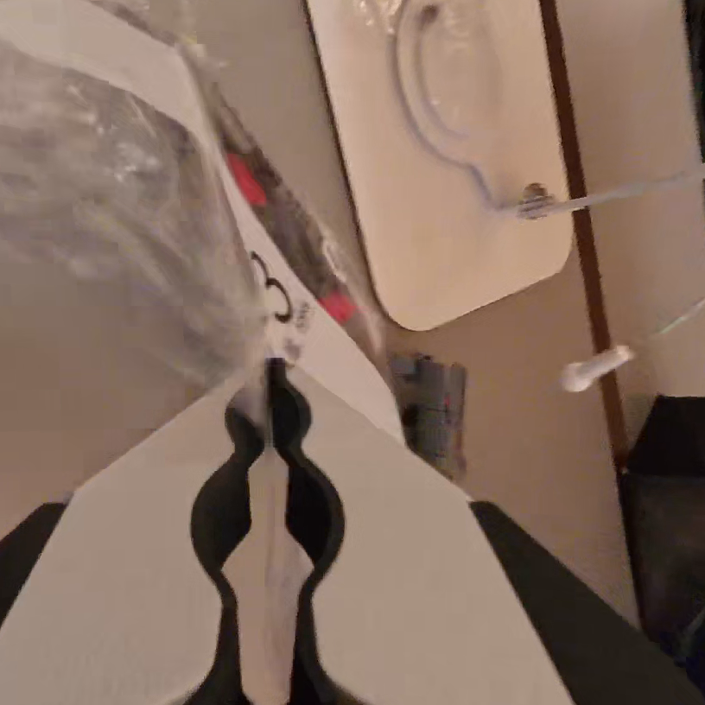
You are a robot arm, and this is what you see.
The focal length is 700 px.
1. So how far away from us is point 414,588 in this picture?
About 3.2 inches
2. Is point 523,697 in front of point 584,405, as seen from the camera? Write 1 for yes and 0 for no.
1
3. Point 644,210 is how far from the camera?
About 20.3 inches
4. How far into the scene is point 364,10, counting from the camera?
About 13.2 inches
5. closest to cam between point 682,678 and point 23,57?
Point 682,678
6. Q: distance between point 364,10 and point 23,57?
About 6.5 inches
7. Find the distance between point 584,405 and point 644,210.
About 5.8 inches
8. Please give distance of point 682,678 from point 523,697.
About 0.7 inches
